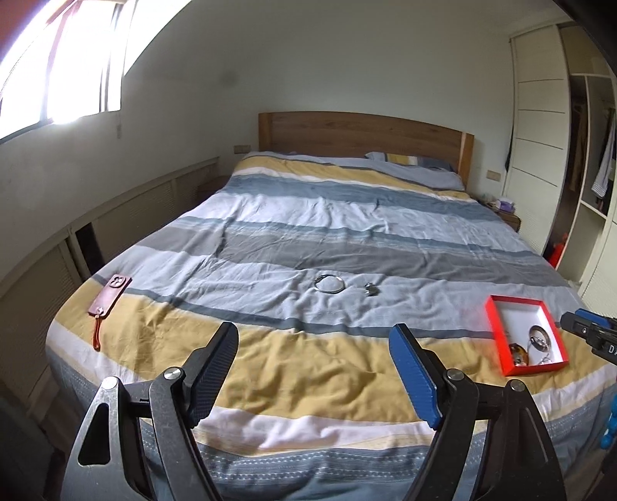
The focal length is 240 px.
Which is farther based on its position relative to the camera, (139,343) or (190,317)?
(190,317)

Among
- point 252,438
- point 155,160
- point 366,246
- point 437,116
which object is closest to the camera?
point 252,438

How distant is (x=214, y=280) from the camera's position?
529mm

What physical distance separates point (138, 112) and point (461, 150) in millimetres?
2431

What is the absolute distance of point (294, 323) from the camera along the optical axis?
1.427ft

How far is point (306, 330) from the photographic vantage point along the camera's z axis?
42.5 cm

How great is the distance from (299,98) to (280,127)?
303 millimetres

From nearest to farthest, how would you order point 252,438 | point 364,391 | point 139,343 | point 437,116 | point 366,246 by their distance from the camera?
point 252,438, point 364,391, point 139,343, point 366,246, point 437,116

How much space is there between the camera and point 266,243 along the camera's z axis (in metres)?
0.696

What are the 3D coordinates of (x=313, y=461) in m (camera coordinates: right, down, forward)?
(0.000, 0.239, 0.211)

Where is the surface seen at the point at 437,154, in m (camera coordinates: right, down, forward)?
(1.039, -0.907, 1.654)

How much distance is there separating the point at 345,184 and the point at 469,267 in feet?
2.970

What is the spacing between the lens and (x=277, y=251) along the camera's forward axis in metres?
0.654

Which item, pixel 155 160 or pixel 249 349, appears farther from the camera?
pixel 155 160

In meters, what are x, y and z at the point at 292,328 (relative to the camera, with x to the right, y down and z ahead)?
(-0.039, 0.122, 0.426)

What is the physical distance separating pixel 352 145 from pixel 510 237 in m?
1.383

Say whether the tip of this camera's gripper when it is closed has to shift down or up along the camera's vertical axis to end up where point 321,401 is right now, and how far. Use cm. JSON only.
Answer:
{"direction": "down", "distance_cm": 16.5}

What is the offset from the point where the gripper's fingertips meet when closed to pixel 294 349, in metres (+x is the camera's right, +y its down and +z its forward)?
(-0.031, 0.113, 0.254)

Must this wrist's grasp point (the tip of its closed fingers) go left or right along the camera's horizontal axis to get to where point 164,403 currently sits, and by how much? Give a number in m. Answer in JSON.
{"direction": "left", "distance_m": 0.048}

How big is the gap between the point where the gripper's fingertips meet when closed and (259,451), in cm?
25.6

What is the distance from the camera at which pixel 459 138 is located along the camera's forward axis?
5.060ft

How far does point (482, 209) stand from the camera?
3.810 feet

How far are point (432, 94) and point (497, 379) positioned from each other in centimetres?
209.6

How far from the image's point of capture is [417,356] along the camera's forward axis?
0.086m

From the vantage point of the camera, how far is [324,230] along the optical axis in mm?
787

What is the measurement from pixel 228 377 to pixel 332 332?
202 mm

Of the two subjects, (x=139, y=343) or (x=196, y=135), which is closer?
(x=139, y=343)
